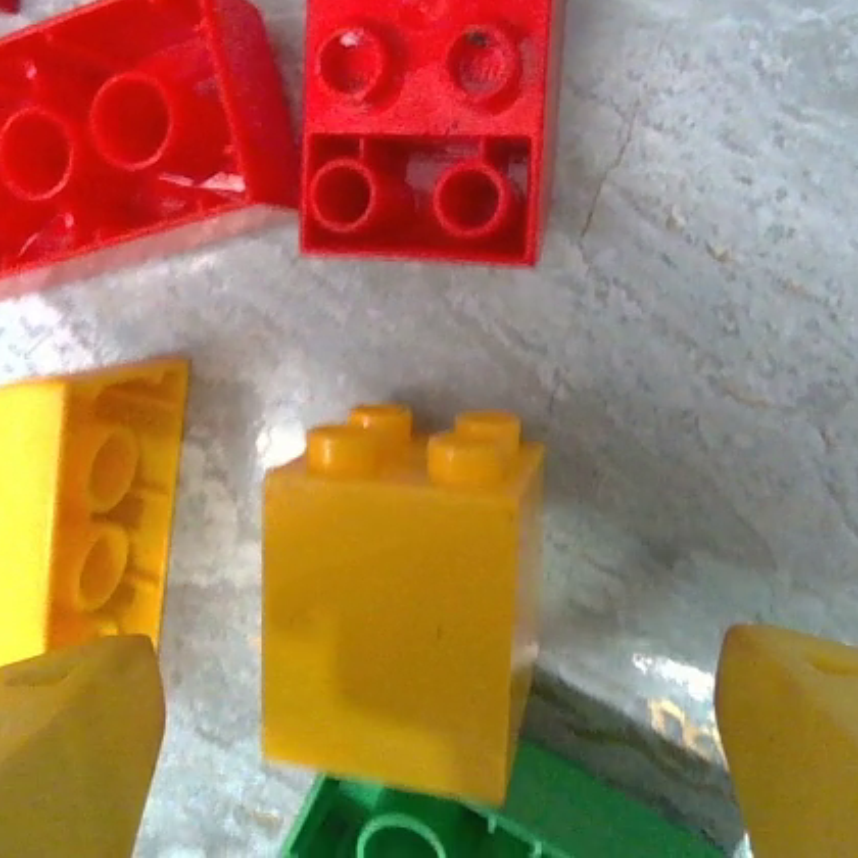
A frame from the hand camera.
hey, quick one: which side does the long yellow lego at column 54, row 491 need to scoot toward to be centred horizontally in the picture? Right
Toward which side of the frame must the long yellow lego at column 54, row 491 be moved to get to the red lego at column 436, row 9? Say left or right. Right
On the screen, which way vertically is the long yellow lego at column 54, row 491 from the red lego at column 436, row 9? Up or down? Down
